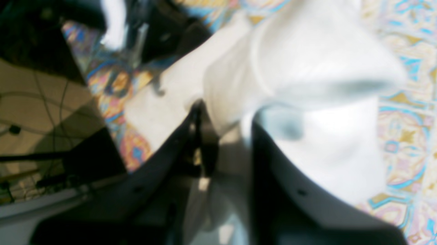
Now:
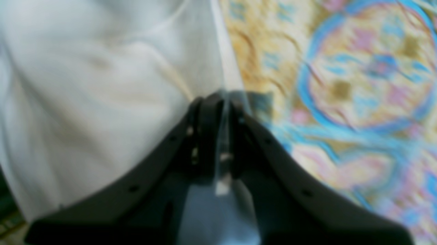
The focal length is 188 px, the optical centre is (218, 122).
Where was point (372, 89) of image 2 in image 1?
[403, 167]
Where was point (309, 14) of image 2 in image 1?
[361, 119]
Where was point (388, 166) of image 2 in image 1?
[421, 223]
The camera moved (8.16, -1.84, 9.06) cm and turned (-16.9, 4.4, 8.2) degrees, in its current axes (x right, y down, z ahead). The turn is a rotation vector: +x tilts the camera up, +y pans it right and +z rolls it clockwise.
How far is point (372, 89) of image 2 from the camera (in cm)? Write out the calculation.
Same point in image 1: (403, 167)
Lens distortion: small
Corrected for the turn = (403, 167) rotated by (16.9, -4.4, -8.2) degrees = (376, 86)
Disparity in x = 376 − 372 = 4 px, too small to triangulate
Estimated depth ≈ 12.7 cm
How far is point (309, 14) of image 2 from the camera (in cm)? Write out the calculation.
Same point in image 1: (361, 119)
Lens distortion: small
Corrected for the turn = (361, 119) rotated by (16.9, -4.4, -8.2) degrees = (342, 43)
Disparity in x = 342 − 309 = 33 px
Pixels from centre = 342 − 218 = 124 px
Depth = (focal length × move right − pixels from centre × move ahead) / disparity = (188 × 8.16 − 124 × 9.06) / 33 = (1534.08 − 1123.44) / 33 = 410.64 / 33 = 12.4 cm
